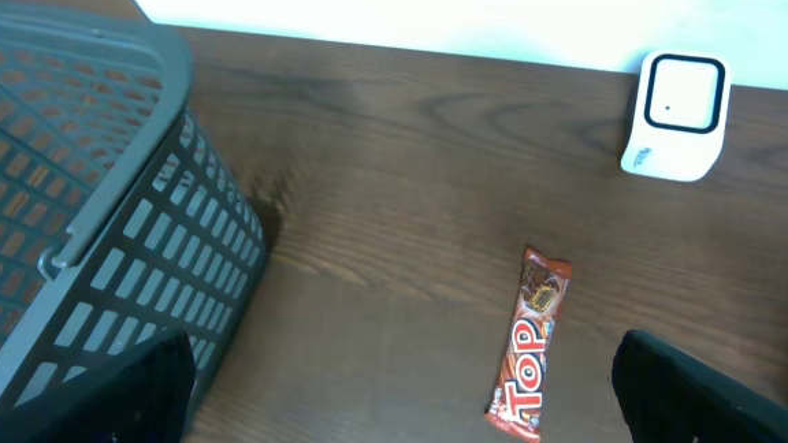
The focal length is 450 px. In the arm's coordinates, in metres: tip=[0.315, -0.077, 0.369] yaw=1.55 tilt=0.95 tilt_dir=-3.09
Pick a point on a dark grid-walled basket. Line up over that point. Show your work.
Dark grid-walled basket: pixel (112, 250)
Where the gripper would land: (435, 416)
Offset right in the picture: about -0.194 m
Offset up in the picture: about 0.085 m
Picture right, in the arm's axes = (cos(yaw), sin(yaw)) = (cos(1.55), sin(1.55)) = (0.021, 1.000)
Picture up, in the arm's axes = (-sin(yaw), cos(yaw)) = (-1.000, 0.021)
Move = offset right * picture right + offset up * picture up = -0.194 * (0.021, 1.000) + 0.085 * (-1.000, 0.021) = (-0.089, -0.192) m
New position = tip + move = (0.315, -0.077) + (-0.089, -0.192) = (0.226, -0.269) m
Distance to move = sqrt((-0.089)^2 + (-0.192)^2) = 0.212 m
Lined up to begin with (within 0.02 m)? 0.212 >= 0.02, so no
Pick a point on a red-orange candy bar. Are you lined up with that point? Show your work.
Red-orange candy bar: pixel (516, 401)
Where the gripper would land: (435, 416)
Offset right in the picture: about 0.076 m
Offset up in the picture: about 0.012 m
Picture right, in the arm's axes = (cos(yaw), sin(yaw)) = (cos(1.55), sin(1.55)) = (0.021, 1.000)
Picture up, in the arm's axes = (-sin(yaw), cos(yaw)) = (-1.000, 0.021)
Move = offset right * picture right + offset up * picture up = 0.076 * (0.021, 1.000) + 0.012 * (-1.000, 0.021) = (-0.010, 0.076) m
New position = tip + move = (0.315, -0.077) + (-0.010, 0.076) = (0.305, -0.001) m
Distance to move = sqrt((-0.010)^2 + 0.076^2) = 0.077 m
Lined up (within 0.02 m)? 0.077 >= 0.02, so no
